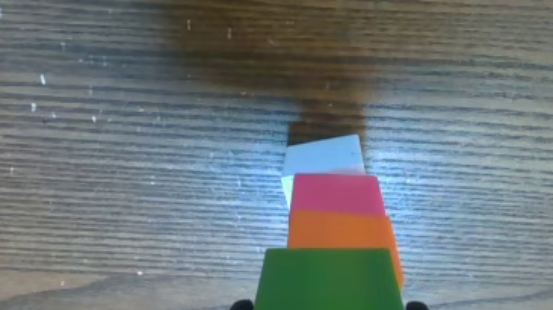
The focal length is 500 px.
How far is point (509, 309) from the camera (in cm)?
20.5
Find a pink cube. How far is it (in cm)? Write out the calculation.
Location: (342, 192)
Edge pixels: (294, 189), (381, 195)
Size in pixels = √((381 - 294)² + (195 - 189)²) = 87 px
Real size ≈ 2.5 cm
Distance from the camera = focal length · real size / size in pixels = 500 · 2.5 / 87 = 14.4 cm
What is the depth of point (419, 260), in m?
0.195
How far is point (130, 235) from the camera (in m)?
0.189
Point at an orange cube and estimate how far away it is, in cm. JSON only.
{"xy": [321, 229], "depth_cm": 12.5}
